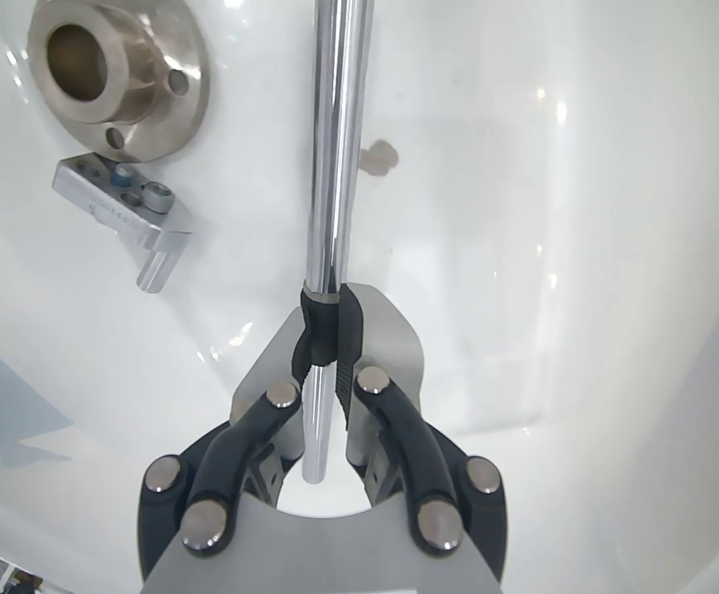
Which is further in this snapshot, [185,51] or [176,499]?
[185,51]

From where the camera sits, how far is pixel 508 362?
17.0 cm

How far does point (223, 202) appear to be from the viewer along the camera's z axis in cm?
12.4

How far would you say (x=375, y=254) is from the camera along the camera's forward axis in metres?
0.137

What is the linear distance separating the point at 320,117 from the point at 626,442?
0.264 m

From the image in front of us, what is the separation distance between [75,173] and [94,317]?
81 millimetres

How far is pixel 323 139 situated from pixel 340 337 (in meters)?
0.066

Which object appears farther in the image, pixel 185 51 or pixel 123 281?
pixel 123 281

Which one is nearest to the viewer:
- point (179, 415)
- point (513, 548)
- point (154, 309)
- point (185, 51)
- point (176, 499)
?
point (176, 499)

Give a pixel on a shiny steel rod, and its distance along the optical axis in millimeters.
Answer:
(336, 143), 92 millimeters

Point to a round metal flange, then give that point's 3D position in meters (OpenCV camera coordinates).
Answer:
(116,78), at (-0.077, -0.069, 0.088)

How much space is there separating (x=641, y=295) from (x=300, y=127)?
168mm

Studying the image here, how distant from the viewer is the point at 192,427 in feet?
0.656

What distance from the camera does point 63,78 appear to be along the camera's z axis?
9.0 cm

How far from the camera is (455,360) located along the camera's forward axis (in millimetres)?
169

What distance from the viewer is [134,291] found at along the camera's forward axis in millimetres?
144

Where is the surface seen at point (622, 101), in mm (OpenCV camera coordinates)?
(92, -68, 106)

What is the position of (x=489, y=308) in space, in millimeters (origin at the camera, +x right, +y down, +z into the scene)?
(60, 6, 151)

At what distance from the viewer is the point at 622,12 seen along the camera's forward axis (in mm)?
92

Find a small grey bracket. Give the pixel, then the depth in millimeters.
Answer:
(124, 209), 111 millimeters
